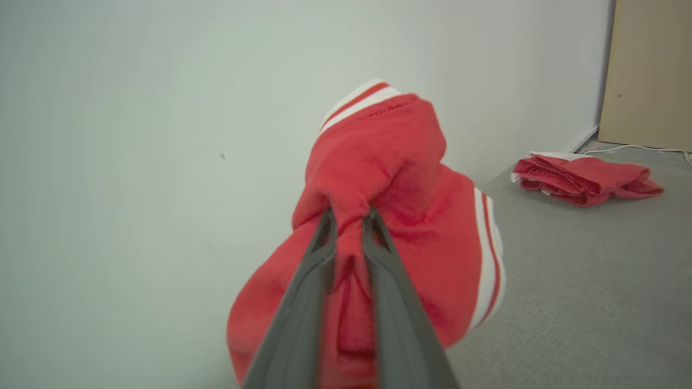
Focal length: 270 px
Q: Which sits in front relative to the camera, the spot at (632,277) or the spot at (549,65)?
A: spot at (632,277)
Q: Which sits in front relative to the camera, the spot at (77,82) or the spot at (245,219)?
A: spot at (77,82)
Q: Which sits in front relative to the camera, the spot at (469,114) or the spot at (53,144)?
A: spot at (53,144)
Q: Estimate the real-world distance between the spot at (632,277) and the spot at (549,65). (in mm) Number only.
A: 684
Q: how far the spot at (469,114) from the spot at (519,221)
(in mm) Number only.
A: 274
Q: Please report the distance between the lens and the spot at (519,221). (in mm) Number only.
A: 449
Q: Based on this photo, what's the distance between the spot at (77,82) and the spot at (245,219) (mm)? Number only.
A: 246
